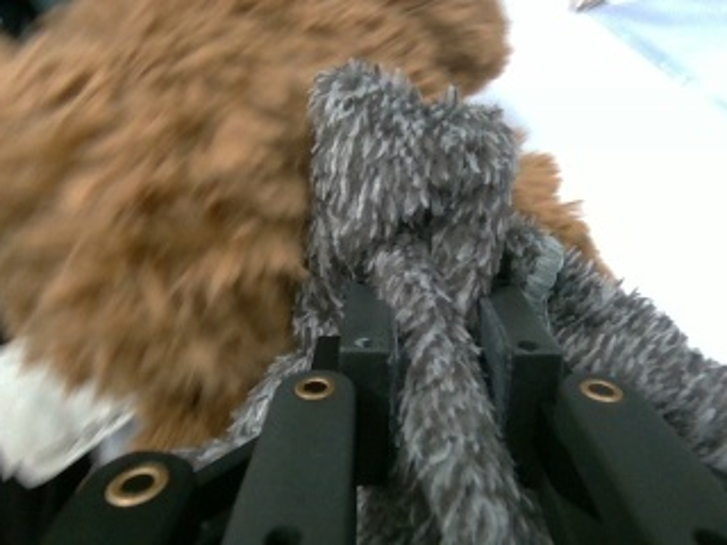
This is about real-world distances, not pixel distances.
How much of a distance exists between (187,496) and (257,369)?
0.055 metres

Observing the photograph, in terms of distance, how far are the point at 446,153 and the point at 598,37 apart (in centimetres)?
23.7

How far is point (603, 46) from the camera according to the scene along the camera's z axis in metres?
0.266

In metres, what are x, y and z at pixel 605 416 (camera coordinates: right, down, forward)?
(0.032, 0.019, 0.063)

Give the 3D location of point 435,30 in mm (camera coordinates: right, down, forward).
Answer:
(25, -85, 173)

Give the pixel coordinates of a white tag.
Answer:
(23, 414)

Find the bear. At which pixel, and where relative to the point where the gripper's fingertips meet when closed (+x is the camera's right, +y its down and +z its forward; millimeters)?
(126, 205), offset (-58, -20, -15)

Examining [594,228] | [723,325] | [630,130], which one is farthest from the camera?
[630,130]

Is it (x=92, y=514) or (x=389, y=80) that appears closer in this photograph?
(x=92, y=514)

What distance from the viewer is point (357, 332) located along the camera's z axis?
80 millimetres

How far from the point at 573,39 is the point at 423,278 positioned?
252 millimetres

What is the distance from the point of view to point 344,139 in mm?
100

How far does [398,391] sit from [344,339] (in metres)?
0.012

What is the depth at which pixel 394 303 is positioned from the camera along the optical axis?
88mm

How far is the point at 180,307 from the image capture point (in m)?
0.100

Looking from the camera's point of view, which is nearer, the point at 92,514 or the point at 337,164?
the point at 92,514

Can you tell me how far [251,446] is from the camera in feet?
0.234

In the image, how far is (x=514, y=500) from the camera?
6.5 cm

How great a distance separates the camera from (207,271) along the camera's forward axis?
0.101 meters

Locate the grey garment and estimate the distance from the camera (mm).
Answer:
(410,171), 95 mm
